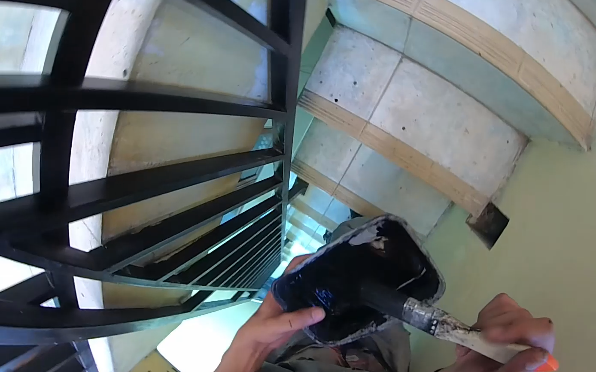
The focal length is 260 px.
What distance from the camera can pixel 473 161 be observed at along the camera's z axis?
567mm

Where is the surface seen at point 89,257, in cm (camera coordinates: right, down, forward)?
(-24.3, 8.8, 22.8)

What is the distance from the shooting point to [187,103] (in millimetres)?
240

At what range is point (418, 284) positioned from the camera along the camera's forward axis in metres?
0.257

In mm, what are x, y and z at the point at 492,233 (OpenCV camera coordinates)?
(607, 158, 652)

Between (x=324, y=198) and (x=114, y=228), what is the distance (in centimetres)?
110.2

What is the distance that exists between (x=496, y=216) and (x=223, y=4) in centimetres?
86.9

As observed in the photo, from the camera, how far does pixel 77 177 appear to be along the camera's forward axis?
10.45 inches

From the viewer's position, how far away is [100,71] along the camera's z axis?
210 millimetres

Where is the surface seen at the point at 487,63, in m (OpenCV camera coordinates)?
(0.307, -0.194, 0.310)

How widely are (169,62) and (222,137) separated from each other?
208 mm

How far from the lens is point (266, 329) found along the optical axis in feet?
0.939

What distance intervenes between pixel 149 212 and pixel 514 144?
2.713ft

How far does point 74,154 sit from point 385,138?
2.161ft

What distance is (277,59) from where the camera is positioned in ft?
1.220

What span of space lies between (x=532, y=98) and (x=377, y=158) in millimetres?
644

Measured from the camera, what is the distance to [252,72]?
393 mm

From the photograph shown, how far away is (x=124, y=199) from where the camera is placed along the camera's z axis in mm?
237
